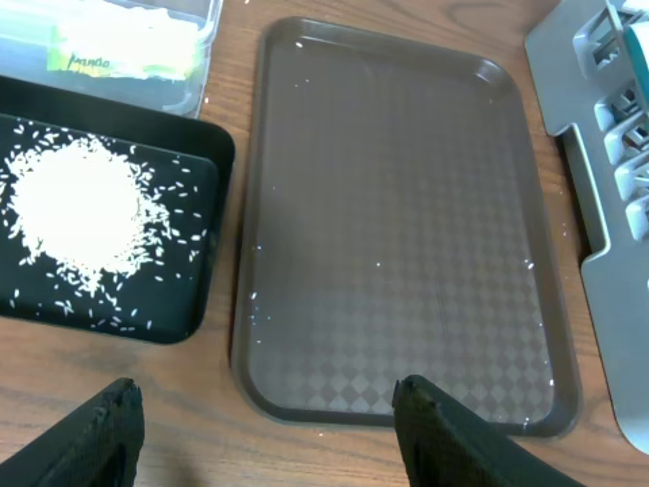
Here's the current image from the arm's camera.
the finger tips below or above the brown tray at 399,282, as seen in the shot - below
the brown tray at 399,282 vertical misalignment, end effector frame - 12.9 cm down
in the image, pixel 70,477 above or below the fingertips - below
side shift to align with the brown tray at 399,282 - 11.9 cm right
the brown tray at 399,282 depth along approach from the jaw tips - 26.5 cm
